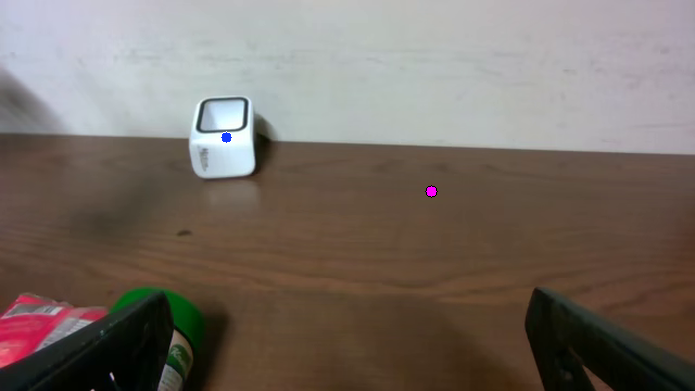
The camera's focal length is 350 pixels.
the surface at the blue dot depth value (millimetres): 482
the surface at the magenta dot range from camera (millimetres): 470
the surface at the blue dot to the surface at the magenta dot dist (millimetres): 288
